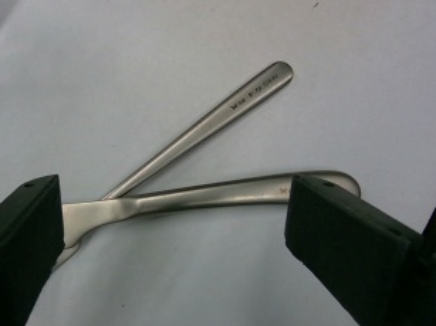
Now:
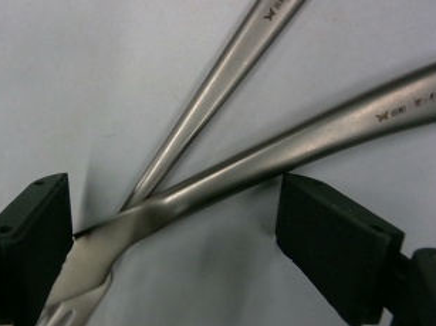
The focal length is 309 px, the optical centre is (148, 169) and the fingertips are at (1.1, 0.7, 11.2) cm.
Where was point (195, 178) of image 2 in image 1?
[161, 192]
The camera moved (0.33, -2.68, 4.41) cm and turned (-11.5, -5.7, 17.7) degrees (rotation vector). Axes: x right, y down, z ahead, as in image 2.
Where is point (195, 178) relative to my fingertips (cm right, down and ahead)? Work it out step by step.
Match in image 1: (161, 192)
Lens distortion: small
With the camera's turn undone = (161, 192) rotated by (11.5, 5.7, -17.7) degrees = (189, 121)
Parallax in y = 121 - 178 = -57 px
Pixels from centre = 121 - 169 = -48 px
Depth = (focal length * move down - pixels from centre * move ahead) / parallax = (309 * (-2.68) - (-48) * 4.41) / (-57) = (-828.12 - (-211.68)) / (-57) = -616.44 / (-57) = 10.8 cm
Right of the camera = (x - centre x) * depth / focal length = (195 - 148) * 10.8 / 309 = 1.6 cm
Down from the camera = (y - centre y) * depth / focal length = (178 - 169) * 10.8 / 309 = 0.3 cm
Offset = (right, down, depth) - fingertips = (1.6, 0.3, 10.8) - (1.1, 0.7, 11.2) = (0.5, -0.4, -0.4) cm
Between the fingers? yes
